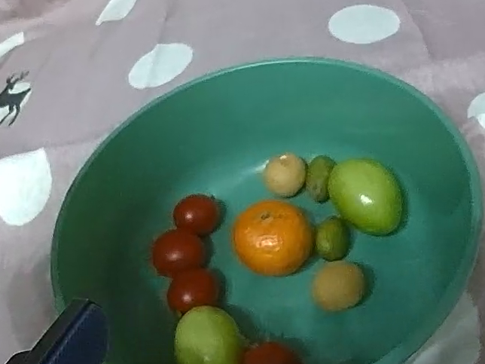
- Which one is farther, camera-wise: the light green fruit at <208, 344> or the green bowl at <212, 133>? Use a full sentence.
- Between the light green fruit at <208, 344> and the green bowl at <212, 133>, the greater distance from the camera belongs to the green bowl.
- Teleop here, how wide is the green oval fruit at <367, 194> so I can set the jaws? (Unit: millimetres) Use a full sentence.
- A gripper closing on the green oval fruit at <367, 194> needs an opening of about 42 millimetres.
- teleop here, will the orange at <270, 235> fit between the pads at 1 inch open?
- Nope
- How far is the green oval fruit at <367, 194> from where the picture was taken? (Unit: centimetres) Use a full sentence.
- In this image, the depth of the green oval fruit at <367, 194> is roughly 25.6 centimetres.
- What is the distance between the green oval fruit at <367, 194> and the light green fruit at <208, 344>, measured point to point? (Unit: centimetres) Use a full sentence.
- The distance of the green oval fruit at <367, 194> from the light green fruit at <208, 344> is about 11.7 centimetres.
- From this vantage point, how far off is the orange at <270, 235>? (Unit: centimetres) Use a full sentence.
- From the viewpoint of this photo, the orange at <270, 235> is 24.1 centimetres away.
